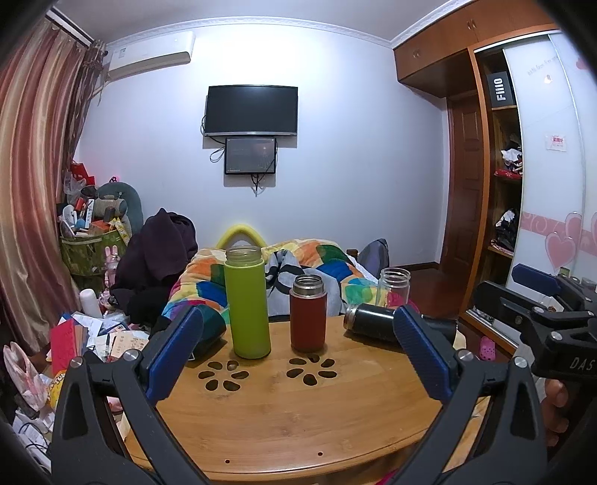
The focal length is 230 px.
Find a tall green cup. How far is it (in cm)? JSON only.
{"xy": [243, 266], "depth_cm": 31.0}
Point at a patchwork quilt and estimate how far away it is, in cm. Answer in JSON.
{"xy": [202, 283], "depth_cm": 79.8}
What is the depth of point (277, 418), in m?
0.218
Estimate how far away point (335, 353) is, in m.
0.354
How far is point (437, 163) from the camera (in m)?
2.125
